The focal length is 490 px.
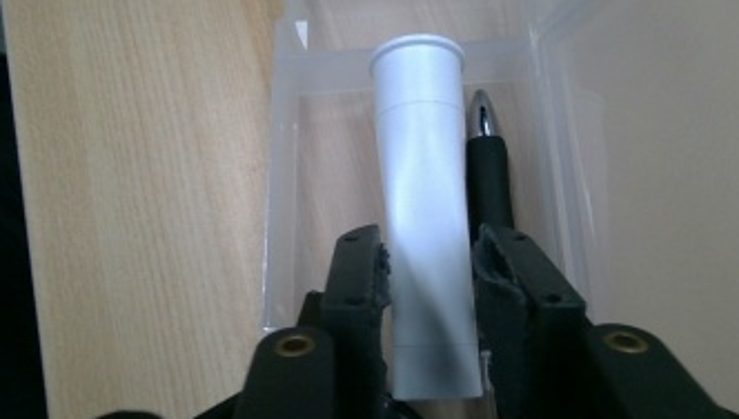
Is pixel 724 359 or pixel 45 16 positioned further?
pixel 45 16

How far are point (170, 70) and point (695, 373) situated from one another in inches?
6.97

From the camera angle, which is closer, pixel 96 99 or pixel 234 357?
pixel 234 357

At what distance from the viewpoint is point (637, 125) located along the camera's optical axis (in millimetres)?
138

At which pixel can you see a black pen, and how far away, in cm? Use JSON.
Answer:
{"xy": [490, 174], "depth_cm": 11.7}

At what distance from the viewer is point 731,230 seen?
12.6 cm

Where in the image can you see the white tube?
(424, 186)

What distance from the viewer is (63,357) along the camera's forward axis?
138mm

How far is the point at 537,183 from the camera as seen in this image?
0.448ft

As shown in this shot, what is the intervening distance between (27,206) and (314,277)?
0.309ft

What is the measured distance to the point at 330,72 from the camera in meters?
0.155

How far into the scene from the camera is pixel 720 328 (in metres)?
0.119

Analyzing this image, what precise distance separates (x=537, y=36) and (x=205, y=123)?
4.21 inches

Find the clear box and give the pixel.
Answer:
[288, 186]

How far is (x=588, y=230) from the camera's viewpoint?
0.131m

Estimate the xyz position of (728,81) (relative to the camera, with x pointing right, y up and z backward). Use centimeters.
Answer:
(10.6, 3.8, -13.9)

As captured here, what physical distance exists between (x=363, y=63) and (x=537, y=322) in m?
0.109

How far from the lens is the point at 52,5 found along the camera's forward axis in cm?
17.6

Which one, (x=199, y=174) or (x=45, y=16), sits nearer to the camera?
(x=199, y=174)

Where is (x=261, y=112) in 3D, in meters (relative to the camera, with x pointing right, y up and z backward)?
(-0.033, 0.030, -0.154)
